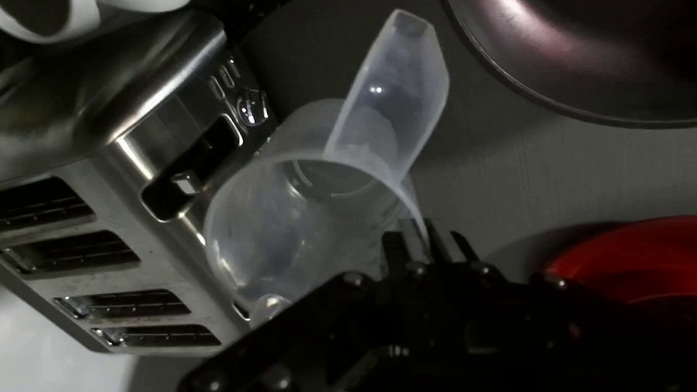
The camera is separated from point [249, 142] by 36 cm.
The camera is separated from point [438, 187] by 44 cm.
The camera is separated from the steel toaster at [154, 164] by 28 cm.
The camera is separated from point [659, 141] by 36 cm.
